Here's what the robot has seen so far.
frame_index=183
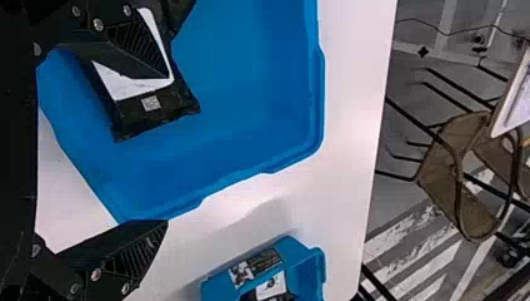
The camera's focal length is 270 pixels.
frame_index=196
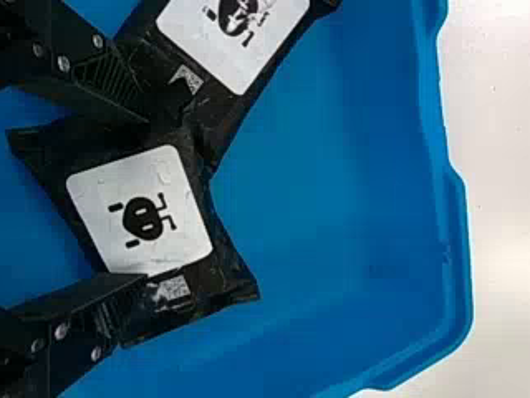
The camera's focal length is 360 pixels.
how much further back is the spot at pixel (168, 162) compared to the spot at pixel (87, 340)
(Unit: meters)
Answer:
0.04 m.
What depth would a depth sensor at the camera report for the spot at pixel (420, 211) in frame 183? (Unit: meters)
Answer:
2.73 m.
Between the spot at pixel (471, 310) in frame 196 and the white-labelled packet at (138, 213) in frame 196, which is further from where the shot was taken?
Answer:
The spot at pixel (471, 310) in frame 196.
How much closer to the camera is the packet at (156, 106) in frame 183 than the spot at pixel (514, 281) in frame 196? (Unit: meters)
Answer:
0.12 m.
